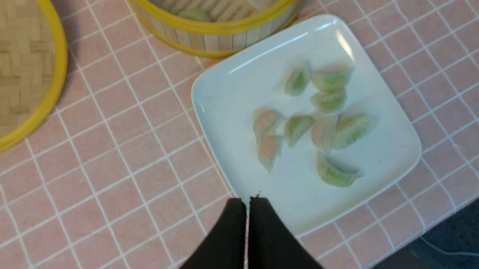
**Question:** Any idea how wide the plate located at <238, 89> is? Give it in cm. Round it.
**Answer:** Something like 24 cm.

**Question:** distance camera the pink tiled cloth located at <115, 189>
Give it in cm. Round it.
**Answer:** Maybe 41 cm.

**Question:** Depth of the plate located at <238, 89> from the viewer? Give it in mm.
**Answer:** That's 439 mm.

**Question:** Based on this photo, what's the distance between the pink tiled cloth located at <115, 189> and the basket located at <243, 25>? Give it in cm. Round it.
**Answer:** Looks like 25 cm.

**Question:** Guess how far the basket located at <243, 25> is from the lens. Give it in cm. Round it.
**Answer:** The basket located at <243, 25> sits about 39 cm away.

